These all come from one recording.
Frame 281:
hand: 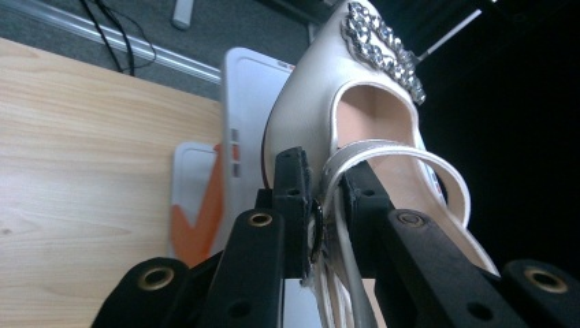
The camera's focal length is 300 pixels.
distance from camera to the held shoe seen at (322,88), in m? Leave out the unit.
0.145
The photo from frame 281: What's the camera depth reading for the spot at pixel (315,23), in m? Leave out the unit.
1.850
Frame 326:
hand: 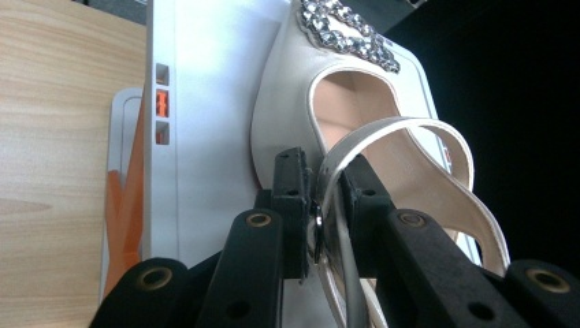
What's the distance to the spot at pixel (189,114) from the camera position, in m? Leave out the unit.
0.124
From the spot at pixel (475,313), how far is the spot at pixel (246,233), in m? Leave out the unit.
0.046
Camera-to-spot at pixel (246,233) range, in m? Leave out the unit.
0.069
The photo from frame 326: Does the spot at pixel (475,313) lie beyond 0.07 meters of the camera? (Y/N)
N
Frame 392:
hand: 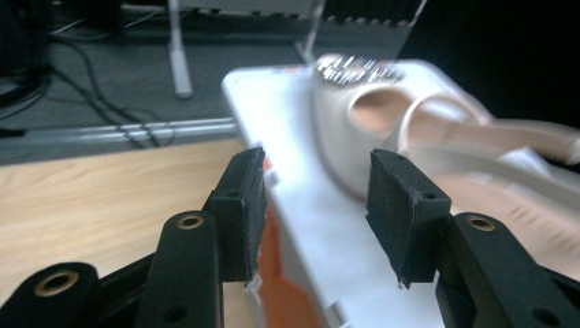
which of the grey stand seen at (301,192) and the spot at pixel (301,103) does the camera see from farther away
spot at pixel (301,103)
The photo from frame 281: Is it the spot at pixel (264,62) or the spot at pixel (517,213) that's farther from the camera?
spot at pixel (517,213)
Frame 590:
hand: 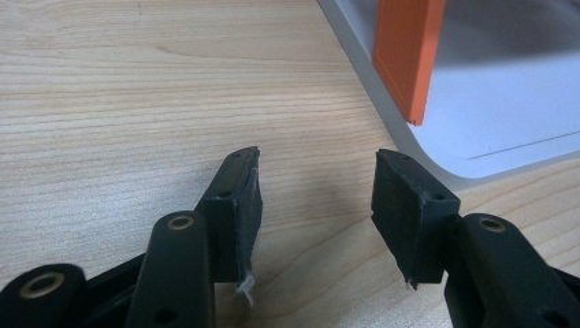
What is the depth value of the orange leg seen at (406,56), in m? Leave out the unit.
0.121
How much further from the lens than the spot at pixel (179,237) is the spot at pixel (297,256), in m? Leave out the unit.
0.042
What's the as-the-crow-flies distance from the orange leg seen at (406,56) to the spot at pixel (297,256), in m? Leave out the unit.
0.090
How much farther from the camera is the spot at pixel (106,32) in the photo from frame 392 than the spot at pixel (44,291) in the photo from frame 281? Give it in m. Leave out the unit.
1.303
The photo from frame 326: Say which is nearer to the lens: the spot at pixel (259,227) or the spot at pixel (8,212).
spot at pixel (259,227)
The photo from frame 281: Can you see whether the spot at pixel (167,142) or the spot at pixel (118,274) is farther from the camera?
spot at pixel (167,142)
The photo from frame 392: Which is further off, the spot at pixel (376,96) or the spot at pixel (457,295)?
spot at pixel (376,96)
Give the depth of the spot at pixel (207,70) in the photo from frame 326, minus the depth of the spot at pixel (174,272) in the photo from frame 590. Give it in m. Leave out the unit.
0.083
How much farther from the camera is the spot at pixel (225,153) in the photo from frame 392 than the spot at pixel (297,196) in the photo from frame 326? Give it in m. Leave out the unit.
0.333
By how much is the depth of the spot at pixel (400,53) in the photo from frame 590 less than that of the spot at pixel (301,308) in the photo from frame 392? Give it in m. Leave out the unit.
0.051
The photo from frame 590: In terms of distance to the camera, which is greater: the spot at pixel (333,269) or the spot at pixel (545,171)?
spot at pixel (545,171)
